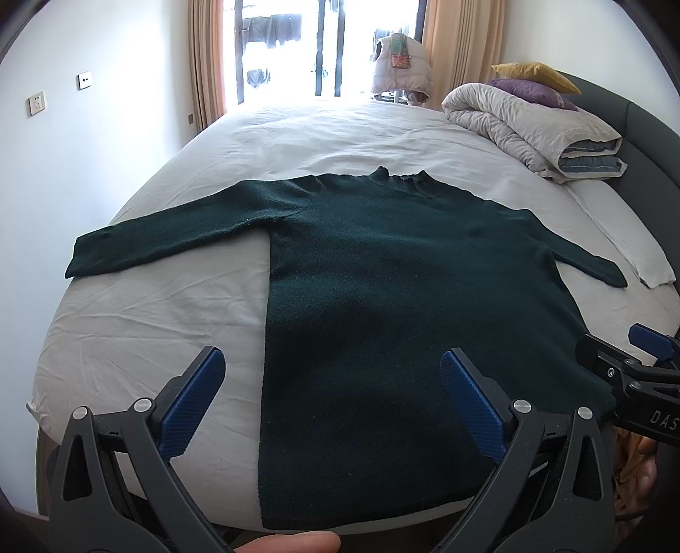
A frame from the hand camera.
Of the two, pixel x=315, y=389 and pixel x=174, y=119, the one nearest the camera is pixel x=315, y=389.
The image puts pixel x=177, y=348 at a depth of 283 mm.
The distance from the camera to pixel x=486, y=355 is 297 mm.
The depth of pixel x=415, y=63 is 1641 mm.
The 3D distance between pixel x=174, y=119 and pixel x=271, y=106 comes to 1158 mm.
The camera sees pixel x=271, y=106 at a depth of 1078 mm.
